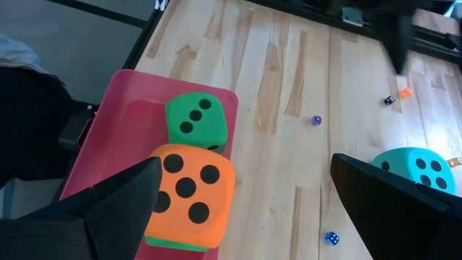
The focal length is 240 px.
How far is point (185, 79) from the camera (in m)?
0.433
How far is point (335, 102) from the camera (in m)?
0.469
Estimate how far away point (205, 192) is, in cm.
19.7
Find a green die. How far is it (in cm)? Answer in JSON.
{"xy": [196, 120], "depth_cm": 31.1}
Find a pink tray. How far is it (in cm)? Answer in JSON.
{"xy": [127, 133], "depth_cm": 37.1}
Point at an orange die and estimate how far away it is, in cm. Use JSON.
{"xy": [188, 220], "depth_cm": 18.7}
